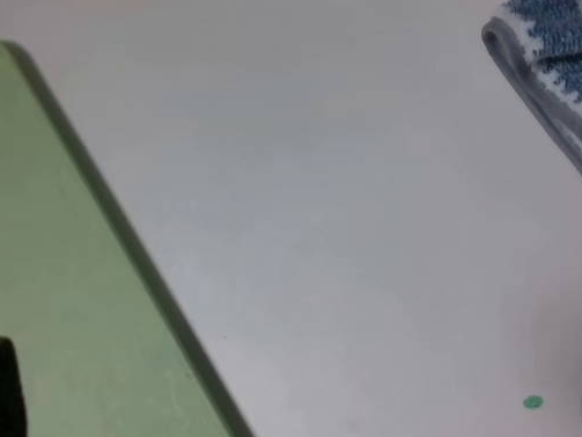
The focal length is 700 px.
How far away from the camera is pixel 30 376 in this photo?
17.23 inches

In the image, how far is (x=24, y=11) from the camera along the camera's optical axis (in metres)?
0.503

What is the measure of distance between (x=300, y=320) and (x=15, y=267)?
0.647ft

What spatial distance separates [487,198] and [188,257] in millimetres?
176

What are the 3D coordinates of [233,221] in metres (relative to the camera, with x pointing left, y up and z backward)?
(0.034, -0.002, -0.419)

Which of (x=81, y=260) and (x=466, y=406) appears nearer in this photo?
(x=466, y=406)

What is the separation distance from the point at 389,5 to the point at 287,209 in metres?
0.135

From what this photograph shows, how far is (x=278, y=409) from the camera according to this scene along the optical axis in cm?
38.7

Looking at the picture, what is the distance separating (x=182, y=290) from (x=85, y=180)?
4.08 inches

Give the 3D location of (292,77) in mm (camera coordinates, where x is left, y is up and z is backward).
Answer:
(-1, 86, -426)

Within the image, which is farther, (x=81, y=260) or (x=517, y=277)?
(x=81, y=260)

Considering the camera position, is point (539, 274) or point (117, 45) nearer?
point (539, 274)

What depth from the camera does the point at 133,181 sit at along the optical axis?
1.463ft

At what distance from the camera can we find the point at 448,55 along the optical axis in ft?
1.307

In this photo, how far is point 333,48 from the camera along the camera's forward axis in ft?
1.383

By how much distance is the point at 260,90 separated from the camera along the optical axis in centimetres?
43.1

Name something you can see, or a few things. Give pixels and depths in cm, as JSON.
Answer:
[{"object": "tray", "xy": [8, 248], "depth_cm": 46.4}]

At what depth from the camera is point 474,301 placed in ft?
1.204
